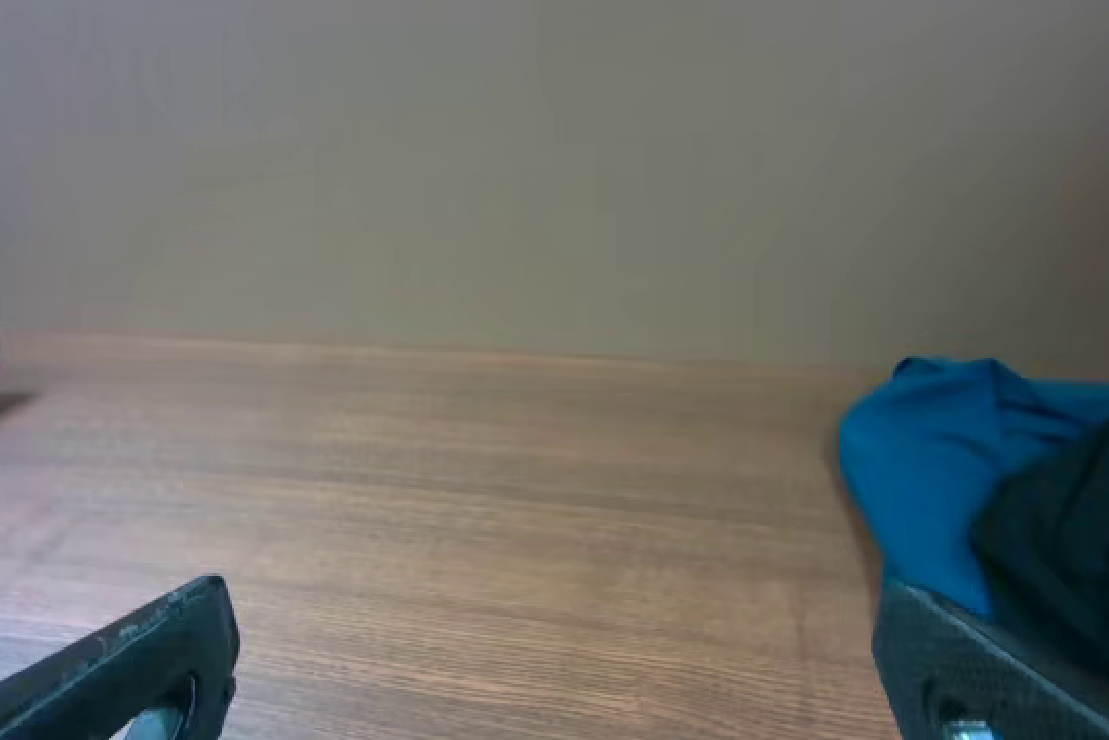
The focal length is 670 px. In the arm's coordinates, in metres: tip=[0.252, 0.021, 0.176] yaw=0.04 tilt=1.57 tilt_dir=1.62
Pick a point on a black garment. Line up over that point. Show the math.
Black garment: pixel (1103, 527)
Where the gripper would land: below the image
Gap right in the image ≈ 0.241 m
Gap up in the image ≈ 0.175 m
Image right, in the arm's axes = (cos(yaw), sin(yaw)) = (cos(0.04), sin(0.04)) = (0.999, 0.040)
Image up, in the arm's axes = (-sin(yaw), cos(yaw)) = (-0.040, 0.999)
Move = gap right * image right + gap up * image up = 0.241 * (0.999, 0.040) + 0.175 * (-0.040, 0.999) = (0.234, 0.184) m
Goal = tip + move = (0.252, 0.021) + (0.234, 0.184) = (0.486, 0.205) m
Distance to move = sqrt(0.234^2 + 0.184^2) = 0.298 m
Lined up before moving (within 0.02 m)? 0.298 >= 0.02, so no
